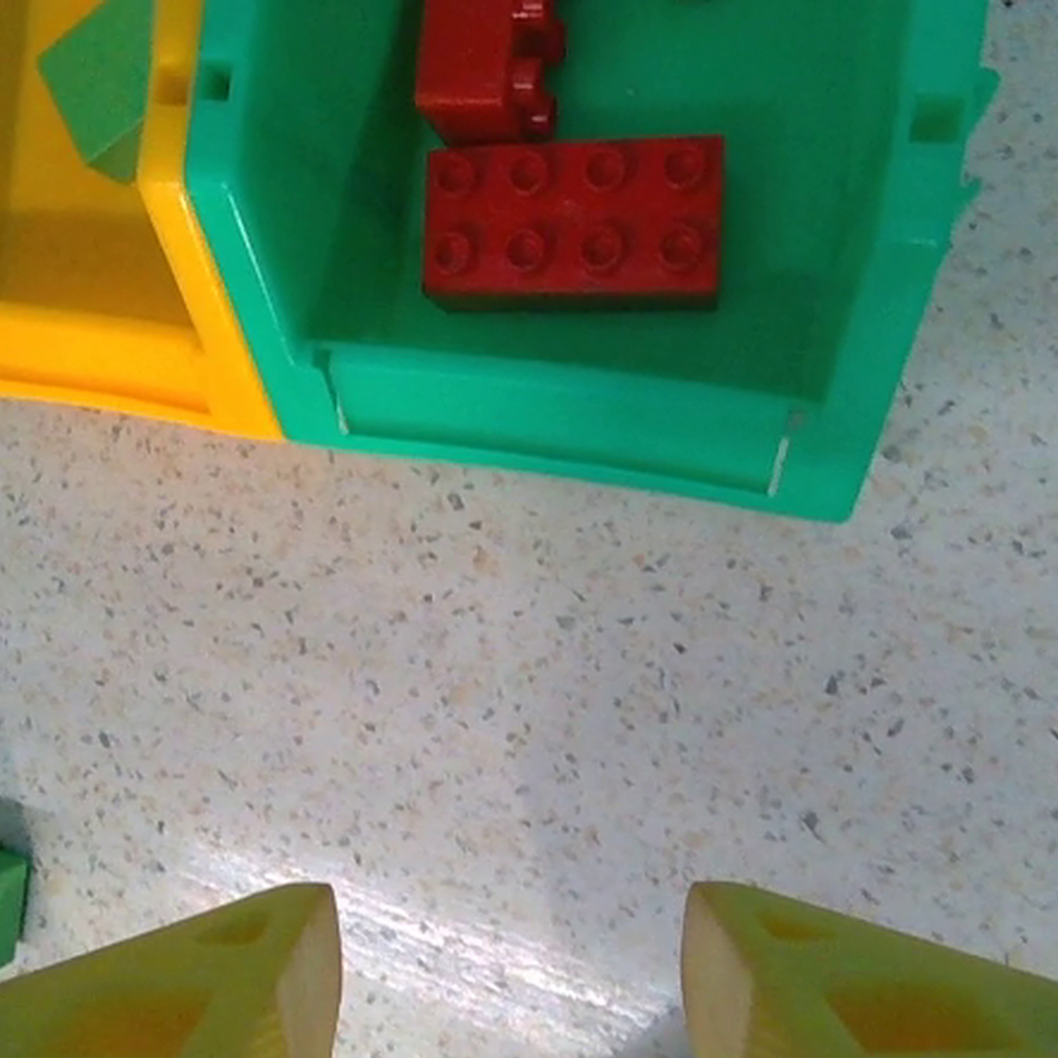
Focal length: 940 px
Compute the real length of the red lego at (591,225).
6.2 centimeters.
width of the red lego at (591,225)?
3.3 centimeters.
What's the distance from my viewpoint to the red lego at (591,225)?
19.6 centimeters.
